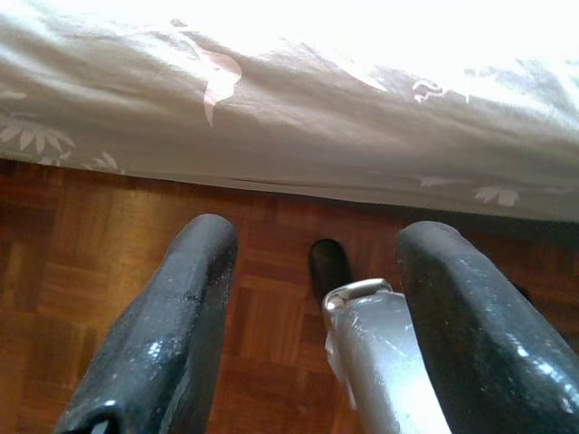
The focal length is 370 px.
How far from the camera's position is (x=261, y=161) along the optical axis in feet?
1.147

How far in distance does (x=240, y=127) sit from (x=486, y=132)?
0.185 metres

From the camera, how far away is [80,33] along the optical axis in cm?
27.7

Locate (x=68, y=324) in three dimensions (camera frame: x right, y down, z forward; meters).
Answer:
(-0.434, 0.212, 0.714)

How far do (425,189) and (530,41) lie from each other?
0.491ft

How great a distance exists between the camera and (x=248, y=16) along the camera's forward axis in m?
0.264

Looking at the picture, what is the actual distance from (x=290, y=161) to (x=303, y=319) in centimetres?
43.1

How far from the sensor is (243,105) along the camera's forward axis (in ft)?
0.926

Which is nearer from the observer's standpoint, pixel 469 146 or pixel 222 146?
pixel 469 146

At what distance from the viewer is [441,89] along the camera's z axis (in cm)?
25.2

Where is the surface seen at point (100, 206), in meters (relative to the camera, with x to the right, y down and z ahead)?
(-0.371, -0.018, 0.717)

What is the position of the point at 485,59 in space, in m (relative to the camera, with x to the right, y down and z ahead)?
(0.131, -0.106, 0.245)

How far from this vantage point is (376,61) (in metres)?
0.254

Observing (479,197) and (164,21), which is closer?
(164,21)

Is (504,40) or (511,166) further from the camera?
(511,166)

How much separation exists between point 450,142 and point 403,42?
8.0 centimetres

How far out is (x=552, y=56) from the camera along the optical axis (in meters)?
0.240

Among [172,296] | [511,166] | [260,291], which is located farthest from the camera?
[260,291]

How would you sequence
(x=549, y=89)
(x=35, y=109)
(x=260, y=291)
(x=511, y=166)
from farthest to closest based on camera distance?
(x=260, y=291)
(x=35, y=109)
(x=511, y=166)
(x=549, y=89)

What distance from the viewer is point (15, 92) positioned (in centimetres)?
31.0

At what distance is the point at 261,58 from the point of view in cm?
26.5

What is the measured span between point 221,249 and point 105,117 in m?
0.289

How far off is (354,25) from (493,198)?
0.218m
